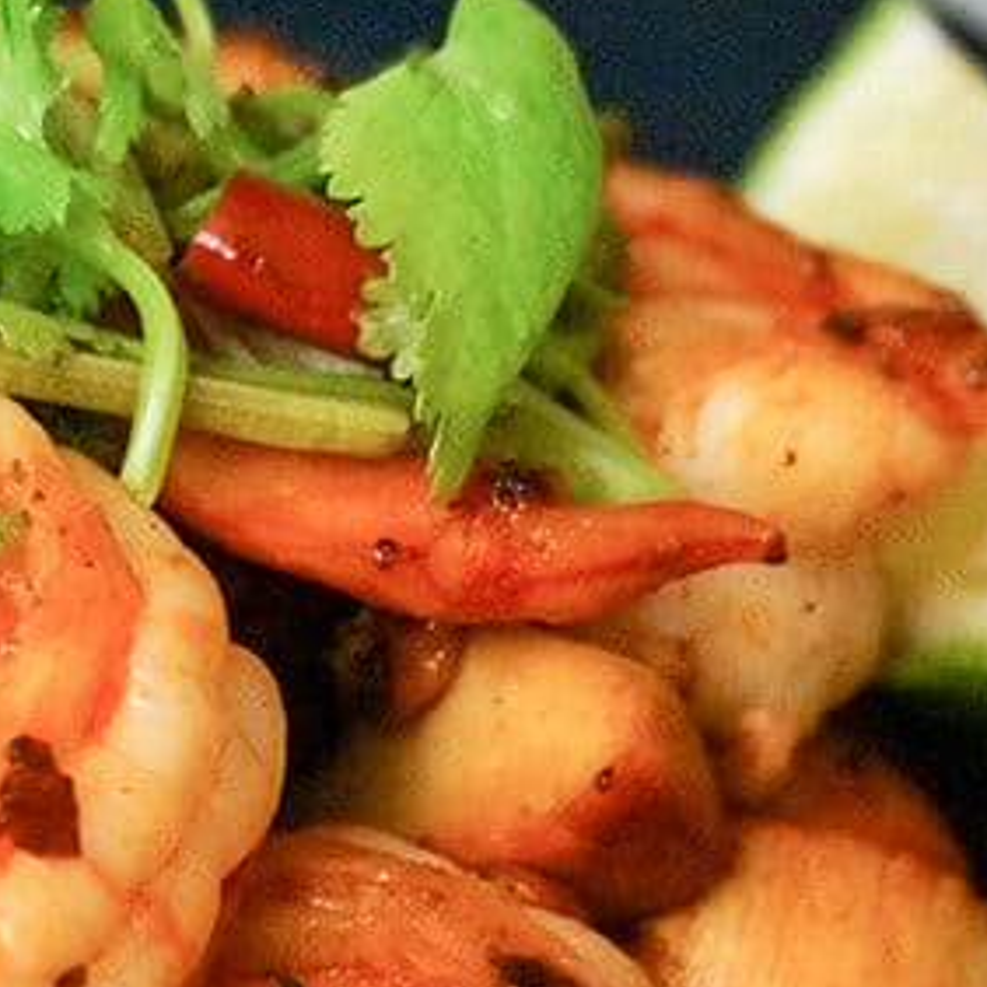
Query: Tell me the distance between the camera and the grilled shrimp at <803, 453>. (in centimeters) Reply in plain English.
Result: The grilled shrimp at <803, 453> appears at a camera distance of 26.7 centimetres.
Query: How far from the camera would you say the red chili slice at <281, 260> is (centimeters)? Reply in plain English.
Result: Relative to the camera, the red chili slice at <281, 260> sits at a depth of 25.8 centimetres.
